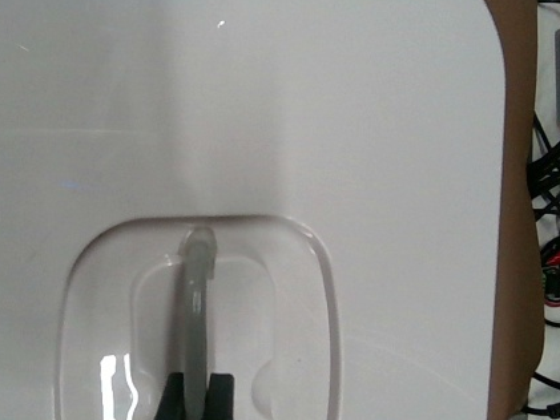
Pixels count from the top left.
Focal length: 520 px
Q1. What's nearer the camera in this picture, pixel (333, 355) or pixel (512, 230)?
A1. I'd say pixel (333, 355).

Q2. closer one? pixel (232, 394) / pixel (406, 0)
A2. Pixel (232, 394) is closer.

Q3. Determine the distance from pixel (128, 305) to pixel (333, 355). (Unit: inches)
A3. roughly 3 inches

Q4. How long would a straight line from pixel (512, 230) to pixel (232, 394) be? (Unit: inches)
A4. 18 inches

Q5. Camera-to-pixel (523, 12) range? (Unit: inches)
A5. I'd estimate 21 inches.

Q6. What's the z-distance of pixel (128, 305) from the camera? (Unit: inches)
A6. I'd estimate 6 inches.

